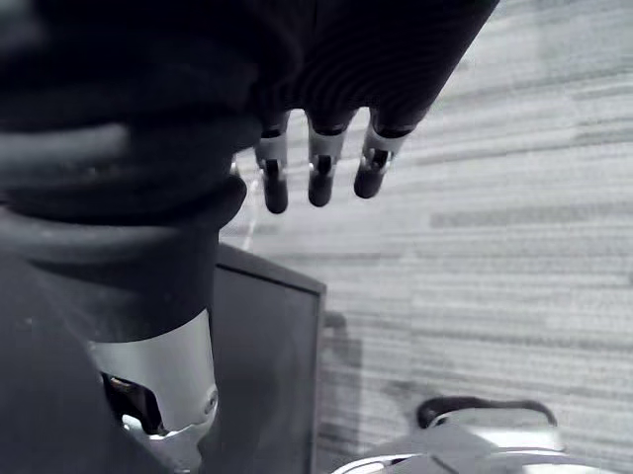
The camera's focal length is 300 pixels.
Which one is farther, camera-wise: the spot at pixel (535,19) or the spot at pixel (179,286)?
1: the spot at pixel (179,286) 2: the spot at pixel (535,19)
2
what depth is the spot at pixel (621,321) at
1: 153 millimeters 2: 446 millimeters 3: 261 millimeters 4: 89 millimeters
2
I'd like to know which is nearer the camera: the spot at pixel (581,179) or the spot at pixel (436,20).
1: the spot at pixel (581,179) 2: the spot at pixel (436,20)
2
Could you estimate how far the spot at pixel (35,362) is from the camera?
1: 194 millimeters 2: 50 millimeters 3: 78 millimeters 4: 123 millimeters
4
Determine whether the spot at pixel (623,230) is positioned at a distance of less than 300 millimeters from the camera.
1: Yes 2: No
2
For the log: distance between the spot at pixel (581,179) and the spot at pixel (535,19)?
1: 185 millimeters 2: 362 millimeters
2
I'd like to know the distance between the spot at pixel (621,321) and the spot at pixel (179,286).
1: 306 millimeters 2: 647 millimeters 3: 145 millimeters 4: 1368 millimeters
2
